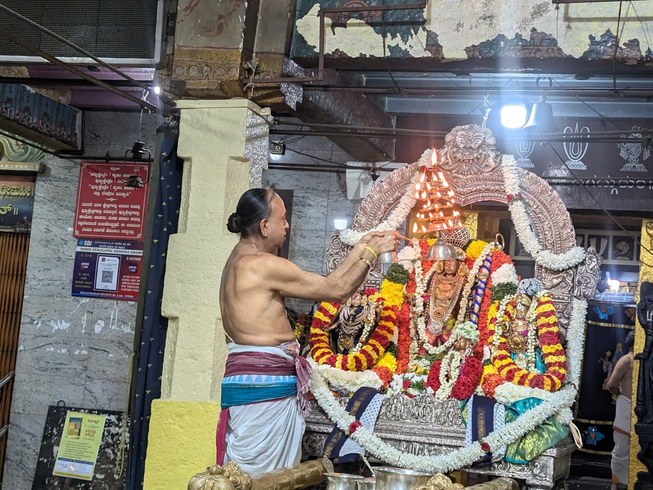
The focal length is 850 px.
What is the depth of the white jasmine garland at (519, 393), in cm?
568.4
